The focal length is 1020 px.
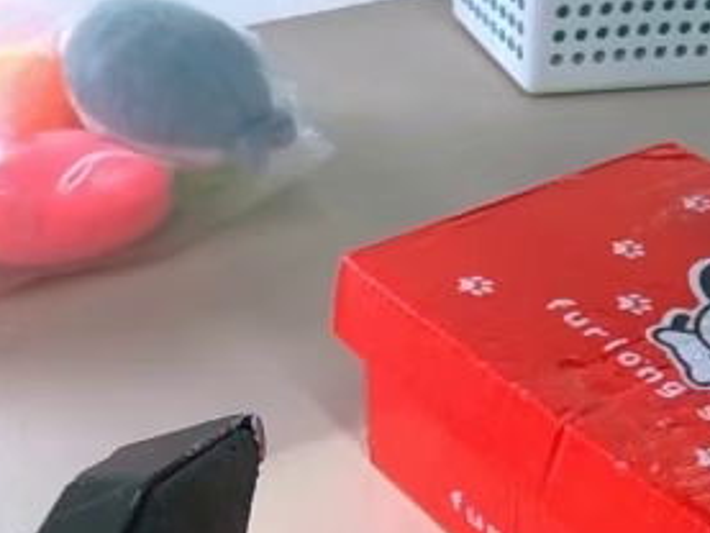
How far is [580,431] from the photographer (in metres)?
0.223

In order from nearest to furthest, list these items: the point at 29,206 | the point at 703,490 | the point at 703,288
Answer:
1. the point at 703,490
2. the point at 703,288
3. the point at 29,206

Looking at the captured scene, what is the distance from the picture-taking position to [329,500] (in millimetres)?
308

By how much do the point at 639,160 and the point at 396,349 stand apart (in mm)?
126

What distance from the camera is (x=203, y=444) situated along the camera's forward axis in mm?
90

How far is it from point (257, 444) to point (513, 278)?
0.186m

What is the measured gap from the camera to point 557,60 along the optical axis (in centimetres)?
60.5

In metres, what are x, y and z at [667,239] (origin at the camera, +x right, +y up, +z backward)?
(0.094, 0.009, -0.301)

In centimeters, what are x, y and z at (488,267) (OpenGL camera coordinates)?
(3.7, 0.0, -28.7)

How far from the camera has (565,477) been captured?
230 millimetres

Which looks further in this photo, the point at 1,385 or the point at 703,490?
the point at 1,385

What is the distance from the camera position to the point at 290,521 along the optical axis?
30.0 cm

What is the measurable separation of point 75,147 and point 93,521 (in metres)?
0.356

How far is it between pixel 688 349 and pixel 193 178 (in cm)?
24.2

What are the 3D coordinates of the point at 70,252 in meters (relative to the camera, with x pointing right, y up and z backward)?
(-0.107, 0.004, -0.410)

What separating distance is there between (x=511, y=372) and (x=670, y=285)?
0.064 metres

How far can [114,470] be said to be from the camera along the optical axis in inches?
3.35

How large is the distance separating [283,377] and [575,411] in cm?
15.9

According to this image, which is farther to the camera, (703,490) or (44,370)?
(44,370)

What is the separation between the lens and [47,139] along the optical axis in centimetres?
41.4

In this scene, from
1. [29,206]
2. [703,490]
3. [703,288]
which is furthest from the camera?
[29,206]

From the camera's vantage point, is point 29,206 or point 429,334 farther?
point 29,206

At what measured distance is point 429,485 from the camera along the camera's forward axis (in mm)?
291
